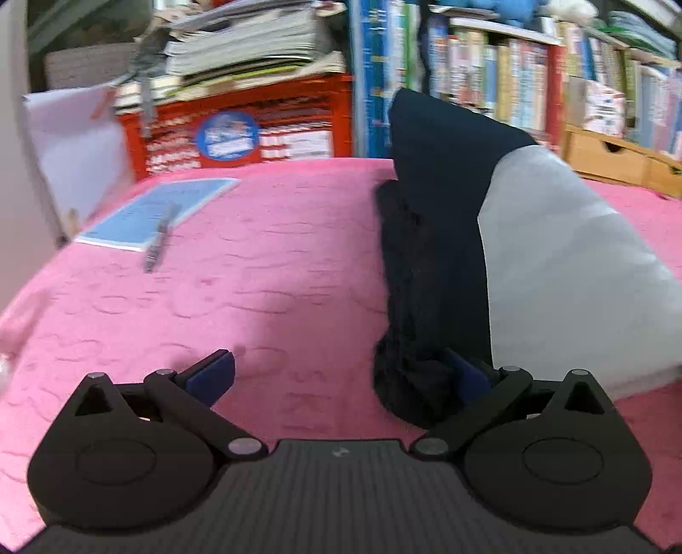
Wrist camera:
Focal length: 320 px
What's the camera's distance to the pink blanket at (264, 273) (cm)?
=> around 22.5 cm
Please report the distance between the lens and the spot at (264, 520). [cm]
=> around 3.8 cm
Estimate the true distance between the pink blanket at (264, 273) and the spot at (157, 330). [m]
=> around 0.087 m
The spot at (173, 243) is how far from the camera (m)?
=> around 0.271 m
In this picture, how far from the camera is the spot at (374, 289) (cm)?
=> around 20.5 cm
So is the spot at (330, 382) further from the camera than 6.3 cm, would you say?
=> yep
